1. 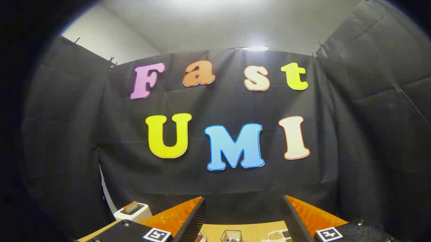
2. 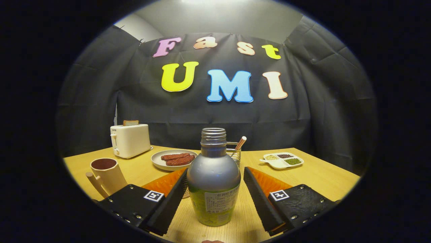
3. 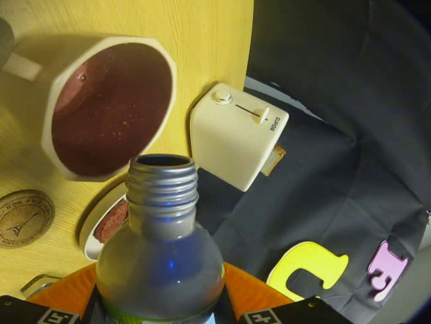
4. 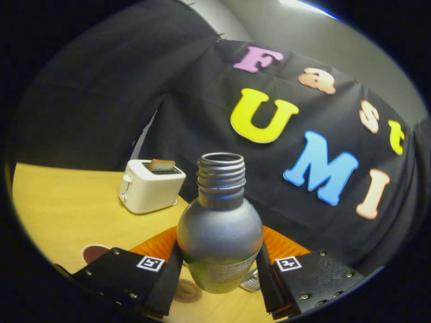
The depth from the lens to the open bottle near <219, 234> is 7.8cm.
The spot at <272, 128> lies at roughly 65.0cm from the camera.
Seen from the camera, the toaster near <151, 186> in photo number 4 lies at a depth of 40.6cm.
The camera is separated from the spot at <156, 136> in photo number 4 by 93.2cm.
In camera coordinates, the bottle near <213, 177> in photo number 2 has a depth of 9.9cm.
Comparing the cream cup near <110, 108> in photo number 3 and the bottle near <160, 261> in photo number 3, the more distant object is the cream cup.
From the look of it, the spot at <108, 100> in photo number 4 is 61.5cm from the camera.
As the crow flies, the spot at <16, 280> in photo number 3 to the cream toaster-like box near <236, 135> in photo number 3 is 44.7cm.
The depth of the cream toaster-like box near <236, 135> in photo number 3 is 35.7cm.
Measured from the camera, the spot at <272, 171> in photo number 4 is 62.4cm away.
